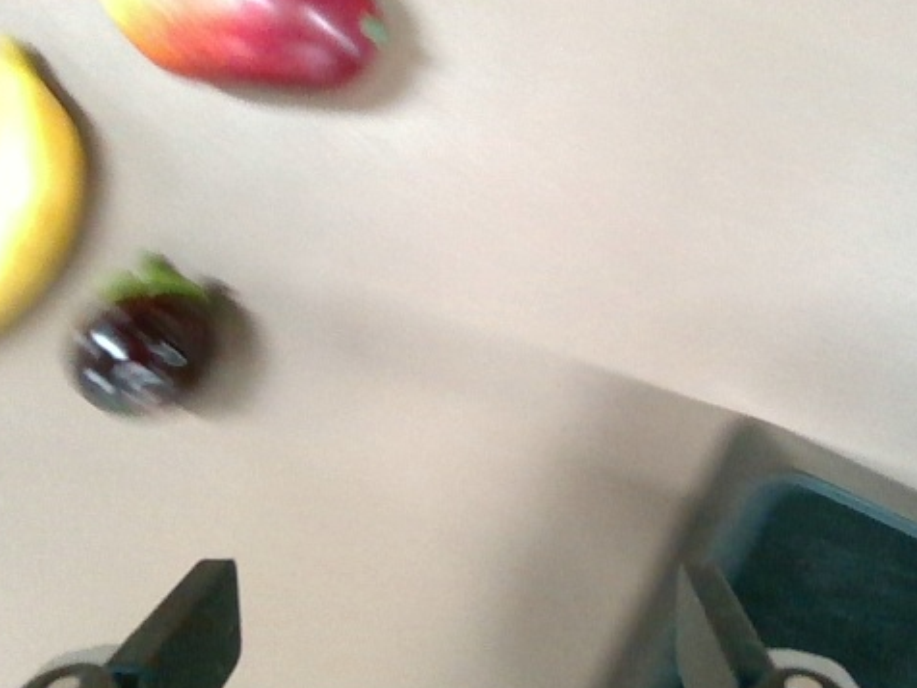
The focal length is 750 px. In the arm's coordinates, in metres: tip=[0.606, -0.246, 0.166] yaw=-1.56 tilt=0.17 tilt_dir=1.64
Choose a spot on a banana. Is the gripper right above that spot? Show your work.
Banana: pixel (0, 243)
Where the gripper would land: (545, 422)
Offset right in the image ≈ -0.241 m
Offset up in the image ≈ 0.085 m
Image right, in the arm's axes = (cos(yaw), sin(yaw)) = (cos(-1.56), sin(-1.56)) = (0.011, -1.000)
Image up, in the arm's axes = (-sin(yaw), cos(yaw)) = (1.000, 0.011)
Move = offset right × image right + offset up × image up = -0.241 × (0.011, -1.000) + 0.085 × (1.000, 0.011) = (0.082, 0.242) m
Goal = tip + move = (0.606, -0.246) + (0.082, 0.242) = (0.688, -0.004) m
Distance to move = √(0.082² + 0.242²) = 0.256 m
Lined up (within 0.02 m)? 0.256 ≥ 0.02, so no
